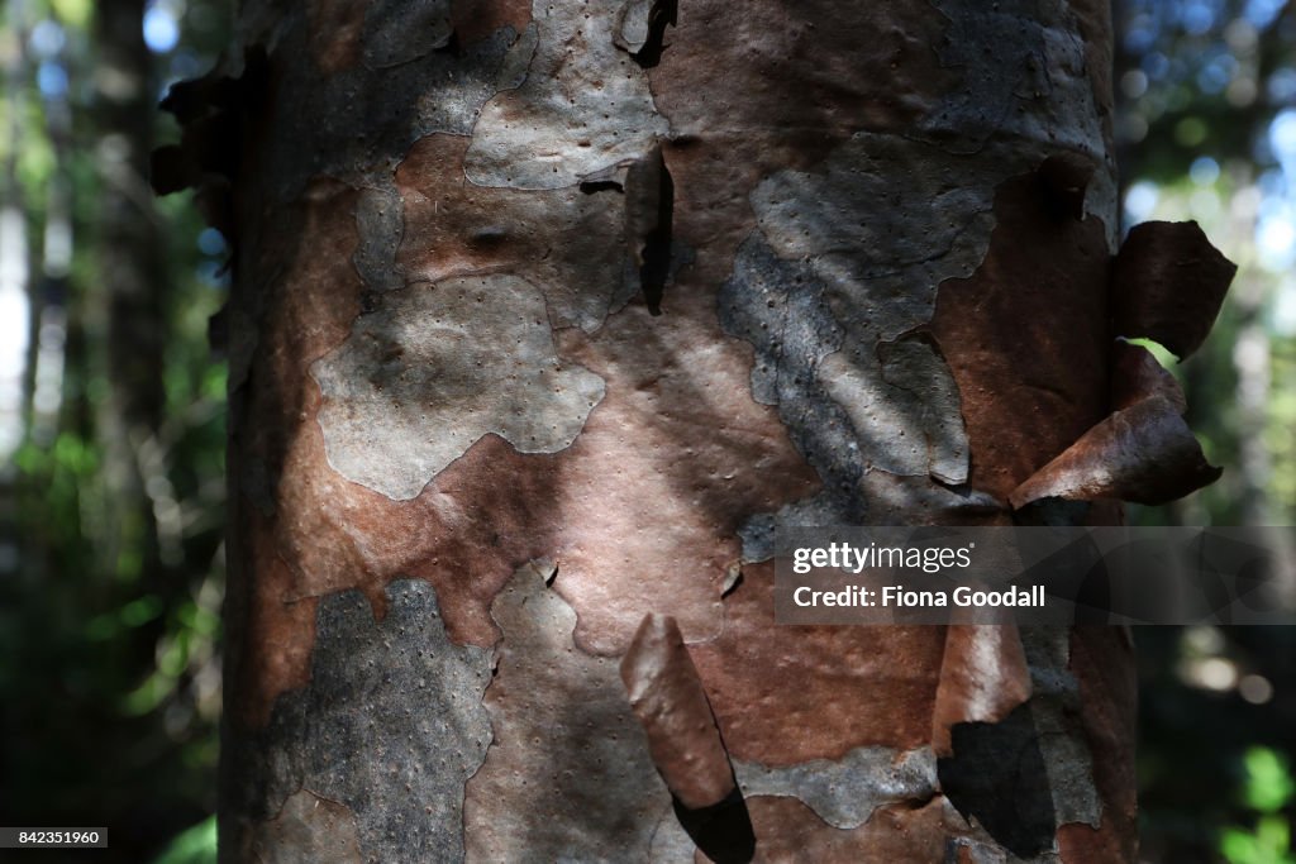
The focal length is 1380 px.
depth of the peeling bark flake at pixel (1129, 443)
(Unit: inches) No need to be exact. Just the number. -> 21
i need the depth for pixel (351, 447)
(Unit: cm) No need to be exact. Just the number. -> 57
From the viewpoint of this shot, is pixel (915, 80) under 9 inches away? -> No
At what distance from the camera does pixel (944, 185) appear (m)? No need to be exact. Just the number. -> 0.56
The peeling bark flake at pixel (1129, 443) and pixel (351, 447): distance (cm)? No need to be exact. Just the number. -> 31
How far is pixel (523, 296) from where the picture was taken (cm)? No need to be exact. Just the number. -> 55
